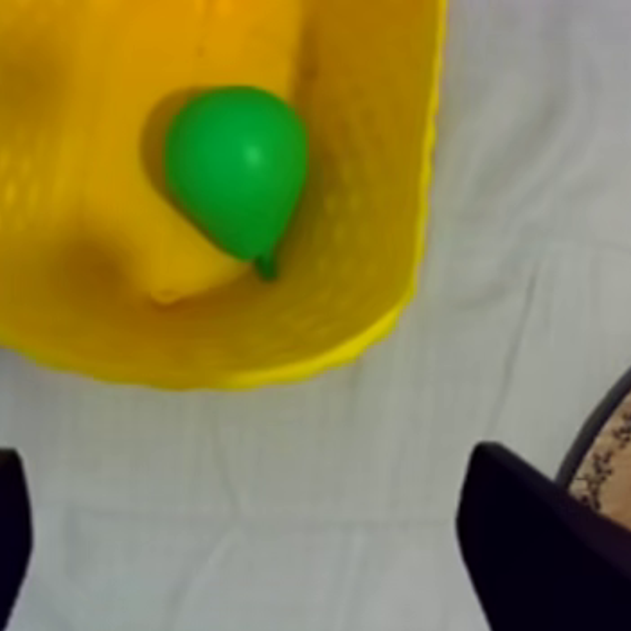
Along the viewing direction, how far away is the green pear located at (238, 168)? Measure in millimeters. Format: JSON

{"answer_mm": 297}

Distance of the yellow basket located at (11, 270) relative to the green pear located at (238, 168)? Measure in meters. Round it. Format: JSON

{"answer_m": 0.11}

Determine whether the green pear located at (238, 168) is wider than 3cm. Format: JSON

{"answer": true}

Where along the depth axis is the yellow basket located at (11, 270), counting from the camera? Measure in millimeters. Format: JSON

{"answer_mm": 294}

